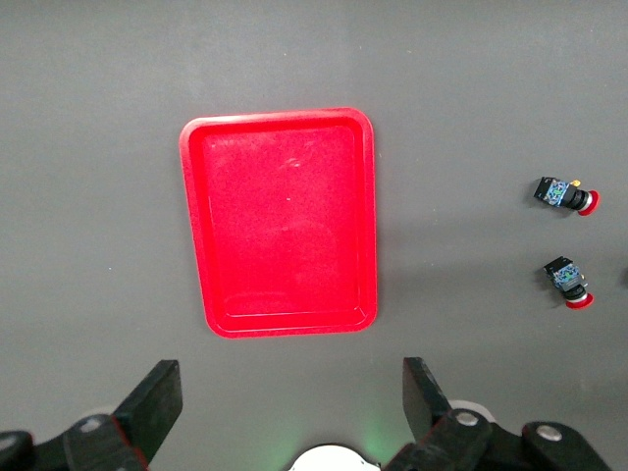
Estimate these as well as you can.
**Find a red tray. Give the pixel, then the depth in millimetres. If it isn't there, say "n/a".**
(280, 222), 570 millimeters

